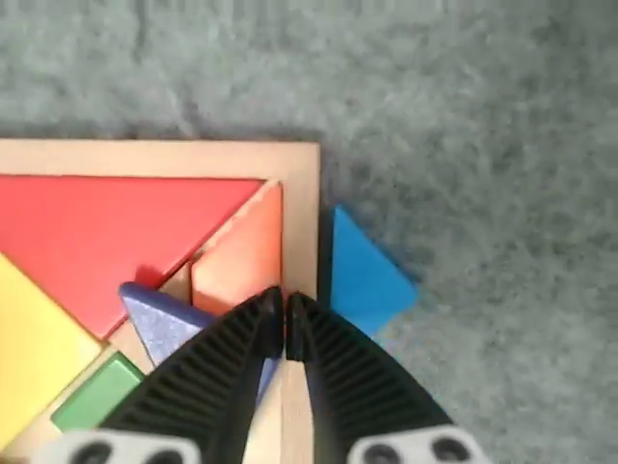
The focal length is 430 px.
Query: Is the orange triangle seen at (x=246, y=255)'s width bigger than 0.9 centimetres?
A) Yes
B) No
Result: A
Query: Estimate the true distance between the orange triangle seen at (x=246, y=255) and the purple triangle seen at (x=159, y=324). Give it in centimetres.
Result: 3.0 centimetres
